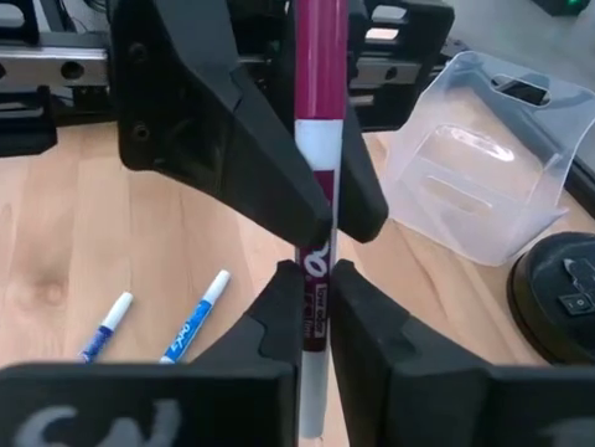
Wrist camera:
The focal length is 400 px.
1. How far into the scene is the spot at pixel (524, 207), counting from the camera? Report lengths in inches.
approximately 12.1 in
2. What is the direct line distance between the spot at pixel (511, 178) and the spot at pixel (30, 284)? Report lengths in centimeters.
approximately 46.0 cm
